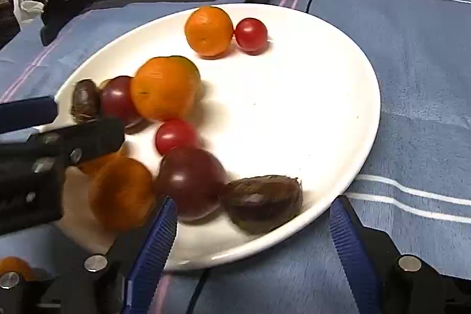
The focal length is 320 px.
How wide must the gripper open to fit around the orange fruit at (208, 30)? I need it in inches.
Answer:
around 1.8 in
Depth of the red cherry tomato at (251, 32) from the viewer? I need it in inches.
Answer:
around 10.5 in
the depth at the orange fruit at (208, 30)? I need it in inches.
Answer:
around 10.3 in
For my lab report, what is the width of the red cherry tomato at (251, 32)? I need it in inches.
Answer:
around 1.1 in
